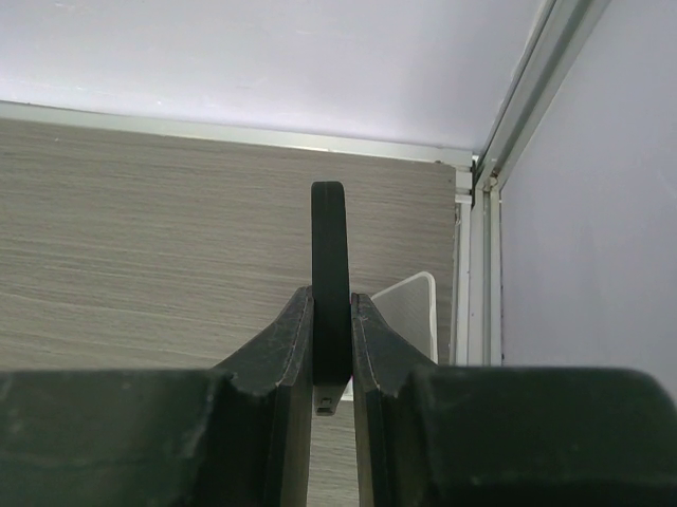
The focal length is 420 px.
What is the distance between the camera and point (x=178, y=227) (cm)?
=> Around 40.3 cm.
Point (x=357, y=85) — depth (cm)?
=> Depth: 40.6 cm.
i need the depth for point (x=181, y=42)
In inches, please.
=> Around 15.3 in.
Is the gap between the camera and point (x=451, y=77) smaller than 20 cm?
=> no
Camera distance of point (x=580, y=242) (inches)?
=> Its depth is about 10.6 in.
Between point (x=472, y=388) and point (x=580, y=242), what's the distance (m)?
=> They're about 0.279 m apart.
